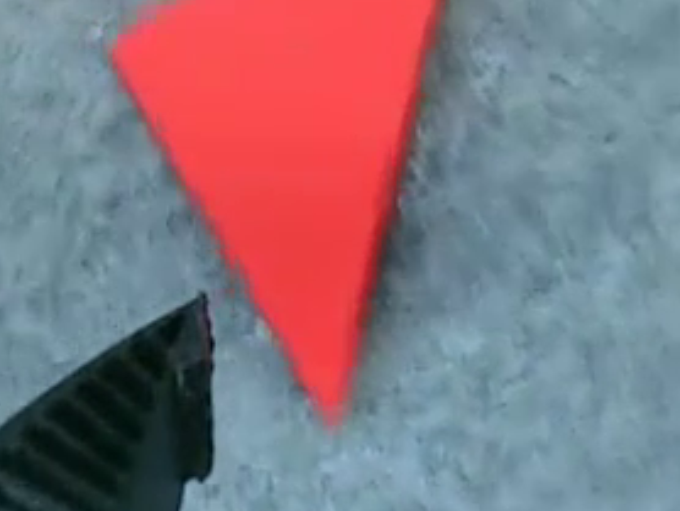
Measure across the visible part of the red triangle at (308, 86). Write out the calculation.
Real size ≈ 4.7 cm
Opposite edges: (117, 40), (415, 112)
Size in pixels = √((415 - 117)² + (112 - 40)²) = 307 px
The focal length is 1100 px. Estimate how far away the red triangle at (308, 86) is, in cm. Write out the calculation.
Distance from the camera = focal length × real size / size in pixels = 1100 × 4.7 / 307 = 16.8 cm
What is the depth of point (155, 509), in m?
0.109
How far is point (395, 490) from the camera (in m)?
0.180
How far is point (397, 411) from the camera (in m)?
0.178
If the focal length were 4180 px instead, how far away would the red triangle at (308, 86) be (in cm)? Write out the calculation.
Distance from the camera = focal length × real size / size in pixels = 4180 × 4.7 / 307 = 64.0 cm
